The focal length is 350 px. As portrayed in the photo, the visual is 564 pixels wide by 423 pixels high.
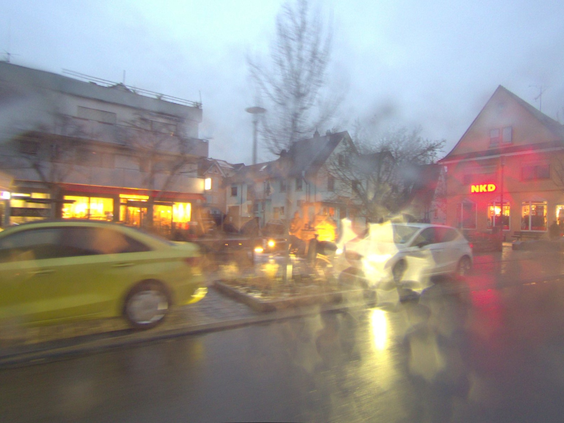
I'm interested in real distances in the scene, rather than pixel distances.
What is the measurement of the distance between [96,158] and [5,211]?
6.15m

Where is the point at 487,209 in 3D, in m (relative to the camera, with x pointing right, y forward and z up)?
(18.52, 32.36, 0.13)

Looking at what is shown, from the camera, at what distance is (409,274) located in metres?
8.34

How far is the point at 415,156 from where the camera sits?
1713 cm

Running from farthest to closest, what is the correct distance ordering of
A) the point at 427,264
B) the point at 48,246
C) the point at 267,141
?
the point at 427,264 > the point at 267,141 > the point at 48,246

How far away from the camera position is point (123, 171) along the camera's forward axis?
23071 millimetres

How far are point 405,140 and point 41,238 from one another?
16753 millimetres

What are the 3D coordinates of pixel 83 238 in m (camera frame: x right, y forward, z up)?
(-2.57, 4.36, -0.33)

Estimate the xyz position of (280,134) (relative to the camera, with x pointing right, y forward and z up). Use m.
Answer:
(-0.04, 6.59, 1.39)

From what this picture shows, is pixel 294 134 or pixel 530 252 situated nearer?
pixel 294 134

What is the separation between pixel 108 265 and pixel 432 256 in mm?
7436

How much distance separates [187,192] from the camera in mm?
26139

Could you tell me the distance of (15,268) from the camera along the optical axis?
151 inches

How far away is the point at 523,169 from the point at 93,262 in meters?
38.6

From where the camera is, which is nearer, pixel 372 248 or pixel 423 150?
pixel 372 248

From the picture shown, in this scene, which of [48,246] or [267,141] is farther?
[267,141]

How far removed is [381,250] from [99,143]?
21.8m

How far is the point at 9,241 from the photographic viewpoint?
3.94 metres

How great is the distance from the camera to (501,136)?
31355 mm

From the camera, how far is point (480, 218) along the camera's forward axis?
3227cm

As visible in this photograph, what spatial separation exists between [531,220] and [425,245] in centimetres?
2637

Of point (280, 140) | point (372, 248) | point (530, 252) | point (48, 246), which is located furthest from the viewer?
point (530, 252)

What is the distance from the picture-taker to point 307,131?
706 cm
